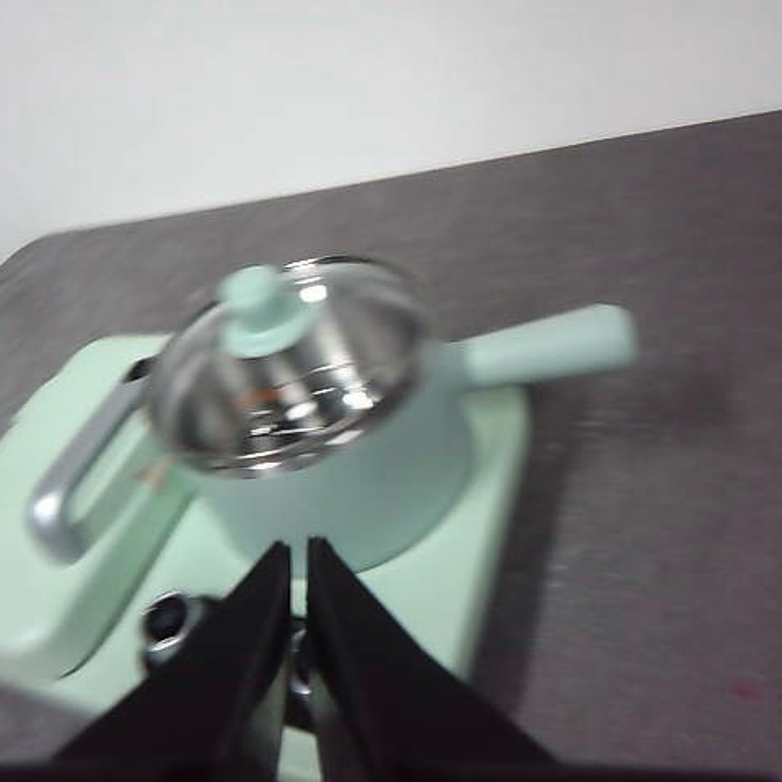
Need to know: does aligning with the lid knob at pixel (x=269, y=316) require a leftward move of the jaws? yes
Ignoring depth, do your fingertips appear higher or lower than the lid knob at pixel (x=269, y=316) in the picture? lower
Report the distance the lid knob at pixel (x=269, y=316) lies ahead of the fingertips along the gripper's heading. 22.4 cm
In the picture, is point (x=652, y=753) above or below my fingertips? below
